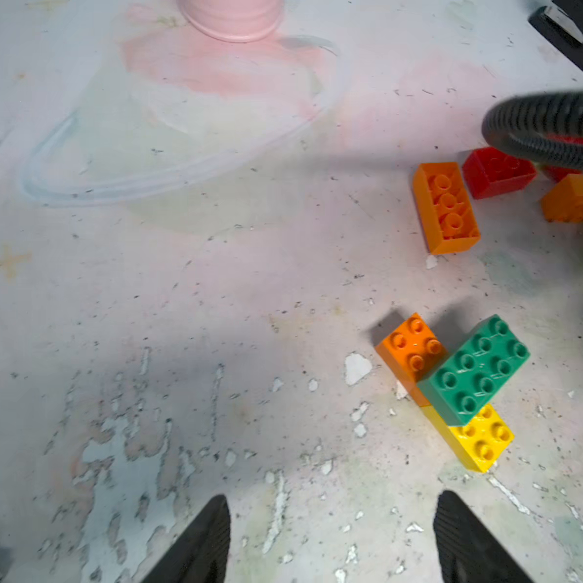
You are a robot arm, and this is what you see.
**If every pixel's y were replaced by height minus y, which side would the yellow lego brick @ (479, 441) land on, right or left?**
right

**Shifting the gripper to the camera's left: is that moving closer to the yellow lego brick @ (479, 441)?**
no

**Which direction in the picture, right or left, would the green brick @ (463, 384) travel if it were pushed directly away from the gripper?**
right

